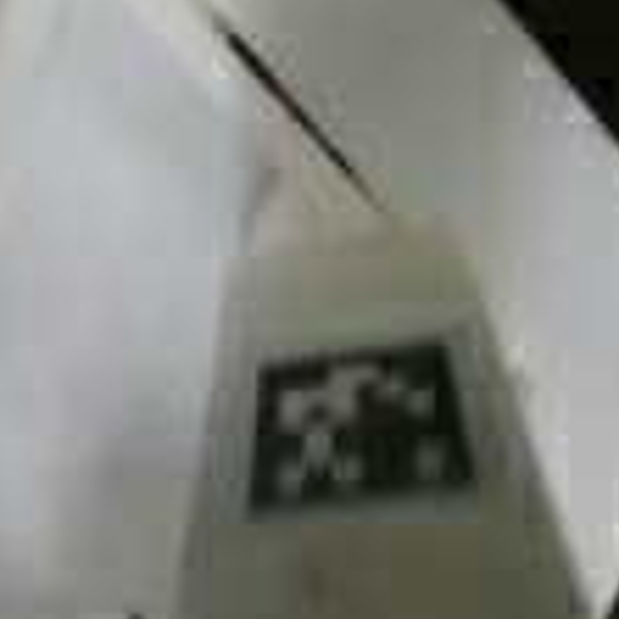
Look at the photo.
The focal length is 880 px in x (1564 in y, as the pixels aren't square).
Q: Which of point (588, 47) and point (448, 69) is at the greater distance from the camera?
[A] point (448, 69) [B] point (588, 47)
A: [B]
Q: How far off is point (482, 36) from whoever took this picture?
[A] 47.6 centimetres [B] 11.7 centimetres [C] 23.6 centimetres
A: [B]
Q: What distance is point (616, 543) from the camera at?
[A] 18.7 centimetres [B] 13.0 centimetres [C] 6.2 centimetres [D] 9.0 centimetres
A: [B]
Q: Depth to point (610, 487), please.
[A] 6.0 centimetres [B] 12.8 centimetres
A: [B]
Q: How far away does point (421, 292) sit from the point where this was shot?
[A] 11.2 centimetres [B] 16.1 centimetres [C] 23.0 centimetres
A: [A]
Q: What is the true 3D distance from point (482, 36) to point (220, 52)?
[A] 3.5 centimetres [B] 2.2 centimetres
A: [A]
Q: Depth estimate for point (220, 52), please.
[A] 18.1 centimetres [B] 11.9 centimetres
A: [B]
